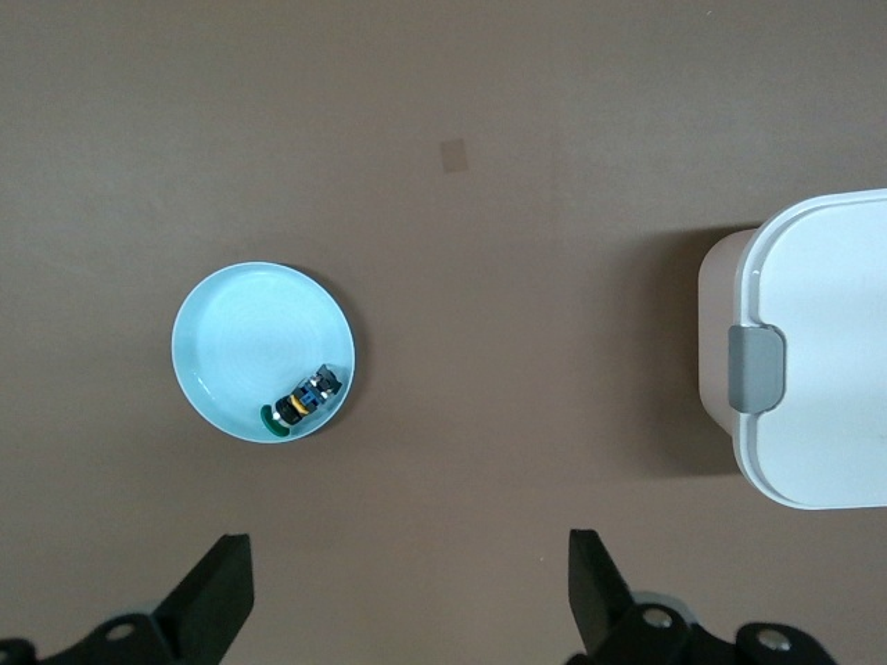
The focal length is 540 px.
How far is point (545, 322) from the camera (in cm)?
53.8
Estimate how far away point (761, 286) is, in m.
0.379
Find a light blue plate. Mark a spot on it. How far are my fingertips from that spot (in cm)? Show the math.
Where the fingertips would meet: pixel (414, 541), depth ≈ 16.4 cm
Light blue plate: pixel (257, 326), depth ≈ 54.6 cm
Forward = object depth - fingertip depth = 54.6 - 16.4 = 38.2 cm
Right of the fingertips ≈ -18.4 cm
Down from the fingertips ≈ -7.5 cm
Total distance = sqrt(forward^2 + right^2 + down^2) = sqrt(38.2^2 + (-18.4)^2 + (-7.5)^2) = 43.1 cm
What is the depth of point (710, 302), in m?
0.476
